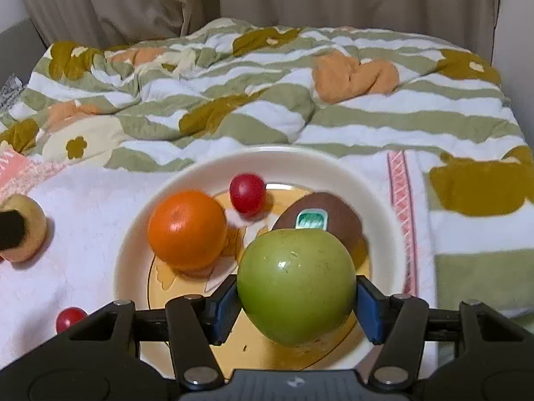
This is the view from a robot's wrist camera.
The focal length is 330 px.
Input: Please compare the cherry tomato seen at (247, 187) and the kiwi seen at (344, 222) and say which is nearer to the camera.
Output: The kiwi
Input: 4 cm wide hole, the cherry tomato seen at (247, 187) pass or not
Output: Yes
